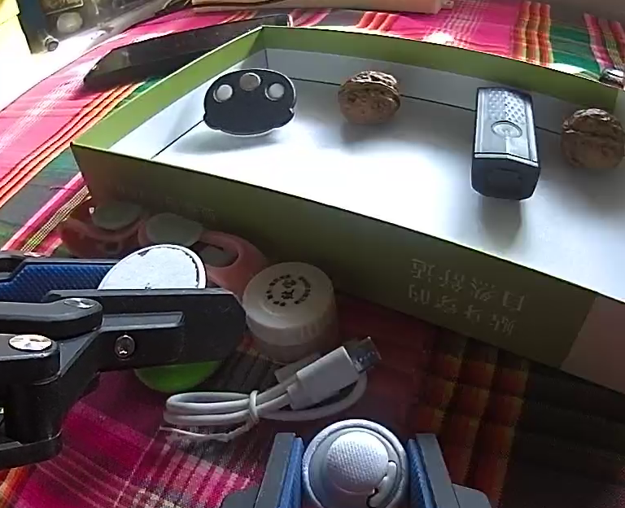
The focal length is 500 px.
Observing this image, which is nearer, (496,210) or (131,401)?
(131,401)

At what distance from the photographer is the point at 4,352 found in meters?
0.060

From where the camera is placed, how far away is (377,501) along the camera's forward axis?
0.103m

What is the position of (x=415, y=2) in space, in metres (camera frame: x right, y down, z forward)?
(0.085, -0.225, 0.397)

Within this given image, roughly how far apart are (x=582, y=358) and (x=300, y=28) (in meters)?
0.231

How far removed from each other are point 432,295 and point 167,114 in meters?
0.168

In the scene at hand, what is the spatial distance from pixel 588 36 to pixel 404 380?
0.394 meters

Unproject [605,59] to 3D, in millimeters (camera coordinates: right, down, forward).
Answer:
(223, -161, 324)

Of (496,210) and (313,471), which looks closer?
(313,471)

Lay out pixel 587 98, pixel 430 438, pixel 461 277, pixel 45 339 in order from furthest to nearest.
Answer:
1. pixel 587 98
2. pixel 461 277
3. pixel 430 438
4. pixel 45 339

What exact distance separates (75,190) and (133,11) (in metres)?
0.433

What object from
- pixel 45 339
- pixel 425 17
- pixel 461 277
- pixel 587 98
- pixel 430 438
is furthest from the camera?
pixel 425 17

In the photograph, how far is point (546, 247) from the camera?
0.562 ft

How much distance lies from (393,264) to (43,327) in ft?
0.309

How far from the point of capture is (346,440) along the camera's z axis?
11.0 cm

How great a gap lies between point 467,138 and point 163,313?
0.562 feet

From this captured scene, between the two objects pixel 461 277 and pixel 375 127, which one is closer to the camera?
pixel 461 277

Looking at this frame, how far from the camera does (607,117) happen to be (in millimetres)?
188

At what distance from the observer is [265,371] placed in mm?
146

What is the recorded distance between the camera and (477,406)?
0.130m

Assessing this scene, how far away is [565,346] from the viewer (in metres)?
0.126

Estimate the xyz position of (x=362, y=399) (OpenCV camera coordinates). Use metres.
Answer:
(0.014, 0.041, 0.137)

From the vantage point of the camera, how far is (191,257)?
0.138m
